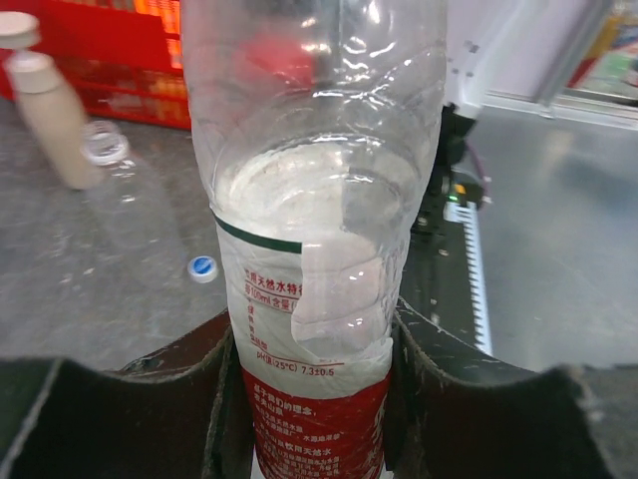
Q1. Is the surface at 328,322 in front of the surface at 39,212, as seen from the camera?
A: Yes
B: No
A1. A: Yes

Q2. Give the depth of the surface at 243,226 relative to the camera.
A: 185 mm
B: 115 mm
C: 298 mm
D: 71 mm
A2. D: 71 mm

Q3. What's the depth of the surface at 61,96 in this frame?
A: 452 mm
B: 113 mm
C: 226 mm
A3. A: 452 mm

Q4. From the camera's viewpoint, is the surface at 540,364 closer in than the surface at 446,358?
A: No
B: Yes
A4. A: No

Q5. How far does the camera sit from the surface at 41,248?
A: 285 mm
B: 790 mm
C: 474 mm
D: 1314 mm
A5. C: 474 mm

Q6. Can you measure the surface at 328,322 to the surface at 61,96?
A: 863 mm
B: 1431 mm
C: 314 mm
D: 520 mm
A6. D: 520 mm

